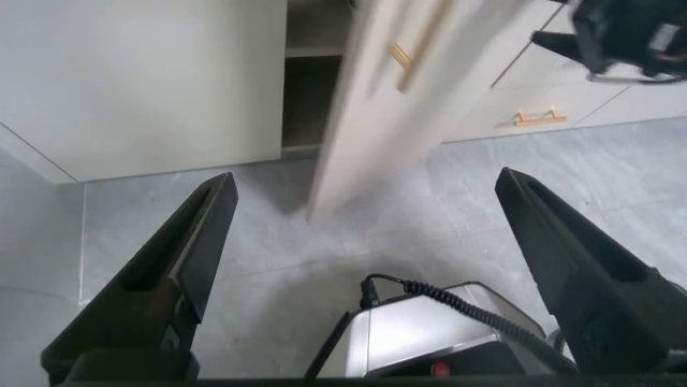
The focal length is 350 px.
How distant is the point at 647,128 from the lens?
121.6 centimetres

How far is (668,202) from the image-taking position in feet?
3.776

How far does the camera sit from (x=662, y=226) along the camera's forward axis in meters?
1.125

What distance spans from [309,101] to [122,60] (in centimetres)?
42.8

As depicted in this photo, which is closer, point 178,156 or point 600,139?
point 178,156

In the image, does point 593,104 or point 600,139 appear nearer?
point 593,104

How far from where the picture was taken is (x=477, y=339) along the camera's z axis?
621 millimetres

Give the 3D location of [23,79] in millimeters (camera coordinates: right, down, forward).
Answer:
(-402, -148, 432)

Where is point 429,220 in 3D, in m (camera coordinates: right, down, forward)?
(0.225, 0.061, 0.935)

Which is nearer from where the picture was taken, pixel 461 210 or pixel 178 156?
pixel 178 156

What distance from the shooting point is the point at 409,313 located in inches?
23.89

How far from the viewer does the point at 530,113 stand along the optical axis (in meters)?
0.870

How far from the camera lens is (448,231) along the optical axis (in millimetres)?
934

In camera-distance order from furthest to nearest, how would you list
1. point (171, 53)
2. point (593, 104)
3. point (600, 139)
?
1. point (600, 139)
2. point (593, 104)
3. point (171, 53)

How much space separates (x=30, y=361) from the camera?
1.871 ft

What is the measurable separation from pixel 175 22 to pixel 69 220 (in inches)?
19.90

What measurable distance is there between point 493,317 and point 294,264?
43.4 centimetres

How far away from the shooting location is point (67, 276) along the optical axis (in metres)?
0.676

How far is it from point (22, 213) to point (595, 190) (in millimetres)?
1407

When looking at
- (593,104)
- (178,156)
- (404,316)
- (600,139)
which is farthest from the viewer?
(600,139)

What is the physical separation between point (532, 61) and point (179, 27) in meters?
0.615

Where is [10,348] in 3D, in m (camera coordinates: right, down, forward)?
(-0.511, 0.230, 0.530)

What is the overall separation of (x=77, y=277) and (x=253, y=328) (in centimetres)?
37.2
